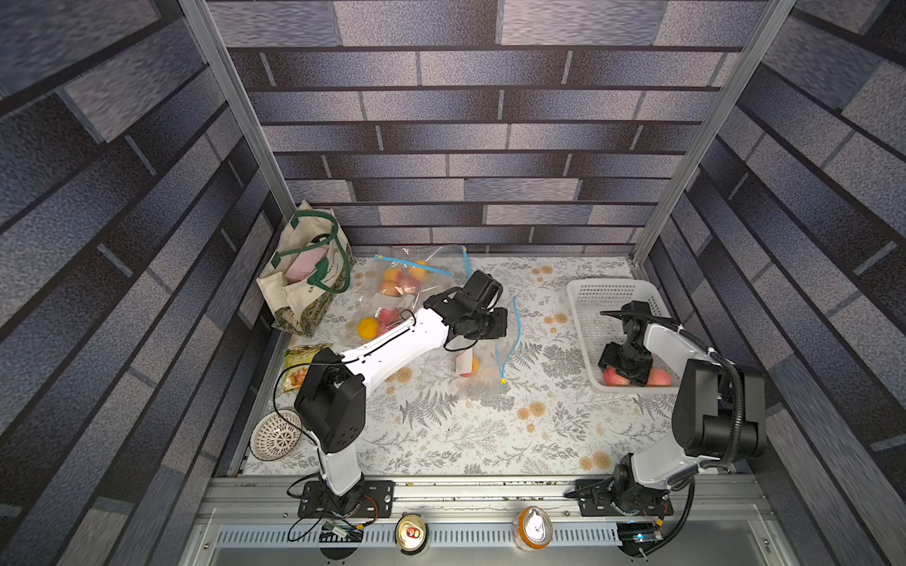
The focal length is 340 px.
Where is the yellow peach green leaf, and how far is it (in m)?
(418, 272), 1.101 m
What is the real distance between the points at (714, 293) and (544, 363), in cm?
48.2
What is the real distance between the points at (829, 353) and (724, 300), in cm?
26.4
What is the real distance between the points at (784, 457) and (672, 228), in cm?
65.9
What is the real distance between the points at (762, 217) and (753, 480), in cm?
60.4
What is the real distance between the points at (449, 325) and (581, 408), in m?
0.515
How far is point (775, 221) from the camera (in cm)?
72.4
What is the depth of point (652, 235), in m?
1.173
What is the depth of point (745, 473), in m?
0.809
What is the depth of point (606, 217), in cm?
115.9
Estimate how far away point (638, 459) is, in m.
0.658
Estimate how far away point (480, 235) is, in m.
1.214
